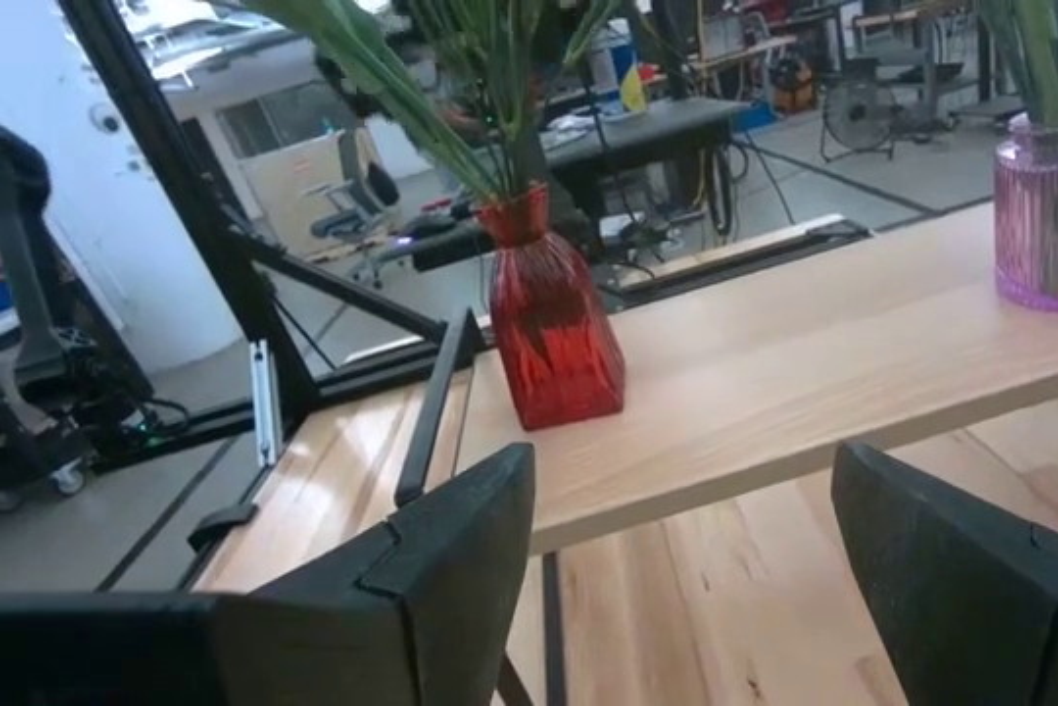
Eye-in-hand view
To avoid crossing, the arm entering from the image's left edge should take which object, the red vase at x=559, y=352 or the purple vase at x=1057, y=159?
The red vase
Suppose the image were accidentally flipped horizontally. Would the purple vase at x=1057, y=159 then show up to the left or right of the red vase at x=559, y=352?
Left
